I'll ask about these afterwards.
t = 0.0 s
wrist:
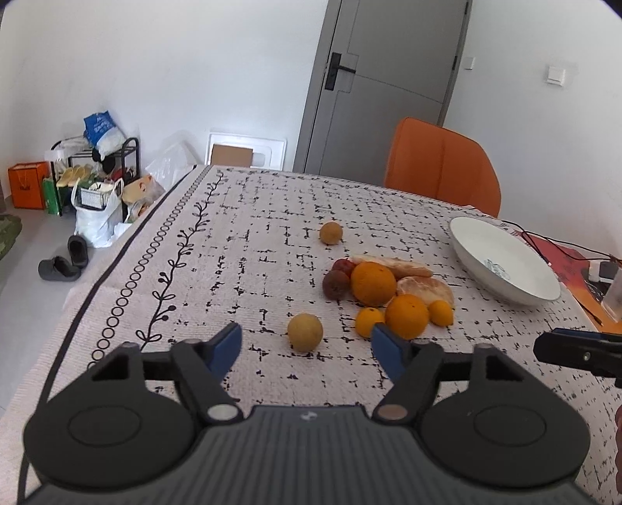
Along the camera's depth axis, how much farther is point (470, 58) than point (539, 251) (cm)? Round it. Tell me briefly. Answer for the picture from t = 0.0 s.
About 74 cm.
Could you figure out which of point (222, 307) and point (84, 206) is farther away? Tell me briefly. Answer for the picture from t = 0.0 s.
The more distant is point (84, 206).
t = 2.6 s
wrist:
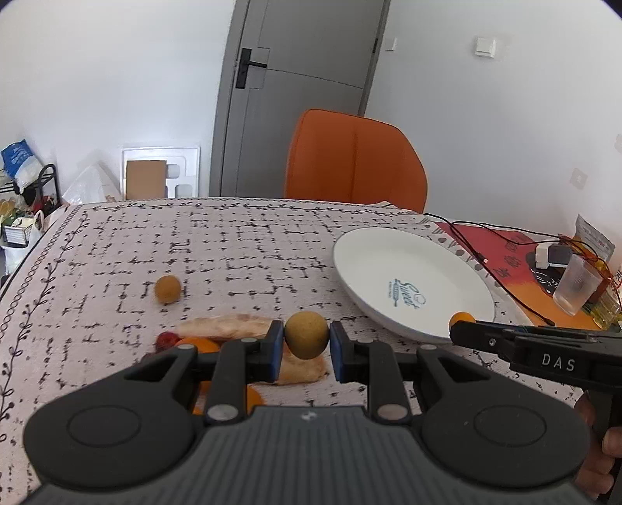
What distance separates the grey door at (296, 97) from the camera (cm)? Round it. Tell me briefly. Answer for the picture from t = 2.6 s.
That's 146 cm.
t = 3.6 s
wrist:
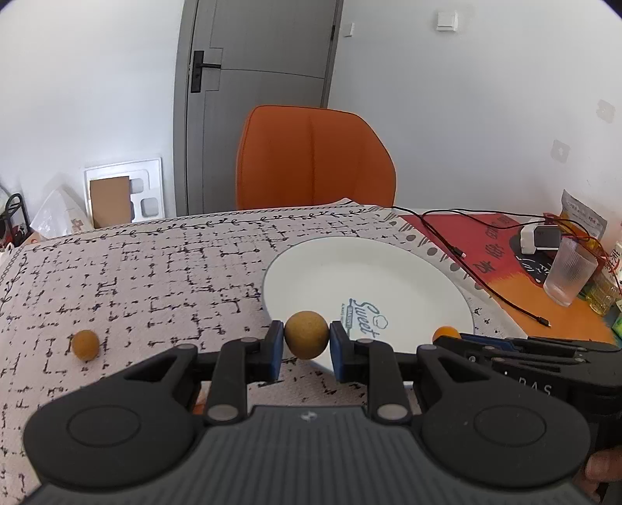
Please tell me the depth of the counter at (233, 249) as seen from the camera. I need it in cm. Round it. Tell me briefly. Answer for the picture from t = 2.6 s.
34 cm or so.
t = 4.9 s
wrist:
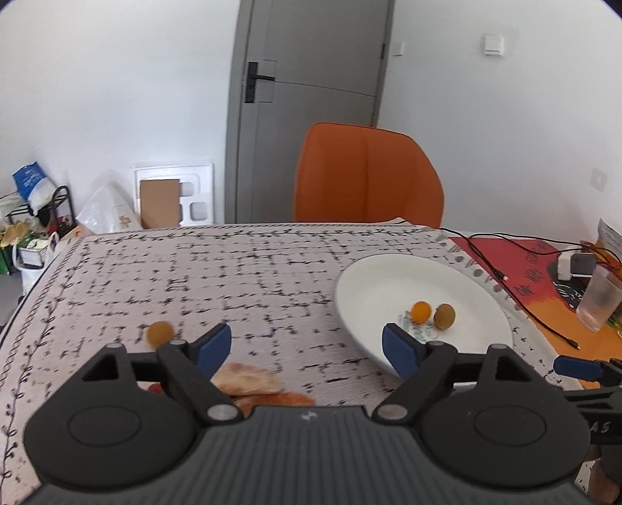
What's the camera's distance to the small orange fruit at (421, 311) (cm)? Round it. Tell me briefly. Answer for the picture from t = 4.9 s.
Roughly 29 cm from the viewpoint.
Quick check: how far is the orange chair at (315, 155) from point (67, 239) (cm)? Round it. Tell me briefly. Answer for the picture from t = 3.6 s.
About 63 cm, straight-line.
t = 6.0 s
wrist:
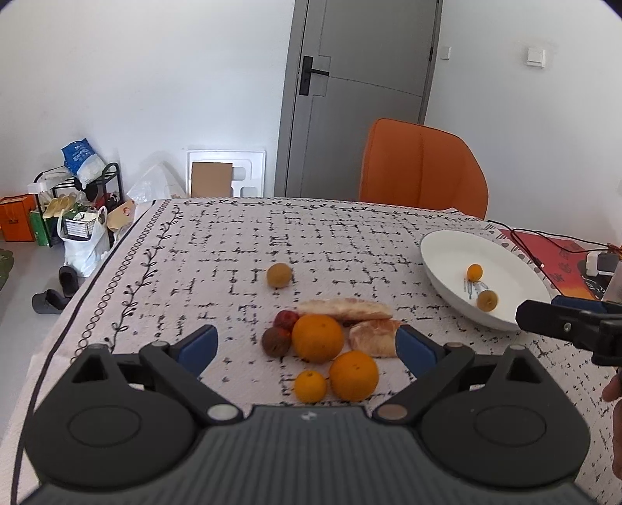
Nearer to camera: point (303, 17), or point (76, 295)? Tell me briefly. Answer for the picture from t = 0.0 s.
Should be point (76, 295).
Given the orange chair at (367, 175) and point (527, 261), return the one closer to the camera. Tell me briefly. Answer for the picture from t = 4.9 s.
Point (527, 261) is closest.
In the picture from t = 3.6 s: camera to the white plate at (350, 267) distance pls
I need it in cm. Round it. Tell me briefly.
Around 33 cm.
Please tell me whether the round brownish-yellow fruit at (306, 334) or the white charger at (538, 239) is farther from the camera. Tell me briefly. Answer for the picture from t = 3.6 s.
That's the white charger.
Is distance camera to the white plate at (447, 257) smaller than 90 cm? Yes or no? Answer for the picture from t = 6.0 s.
Yes.
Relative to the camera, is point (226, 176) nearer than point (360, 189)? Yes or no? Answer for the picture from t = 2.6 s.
No.
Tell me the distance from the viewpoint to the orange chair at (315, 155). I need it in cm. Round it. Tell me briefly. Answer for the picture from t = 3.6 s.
Approximately 76 cm.
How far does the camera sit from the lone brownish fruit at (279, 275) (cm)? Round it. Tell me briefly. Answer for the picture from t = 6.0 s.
30 cm, roughly.
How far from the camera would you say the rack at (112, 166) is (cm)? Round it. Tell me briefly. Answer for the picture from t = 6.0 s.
It's 142 cm away.
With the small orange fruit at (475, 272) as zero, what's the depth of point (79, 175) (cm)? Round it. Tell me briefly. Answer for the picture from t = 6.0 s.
It's 87 cm farther away.
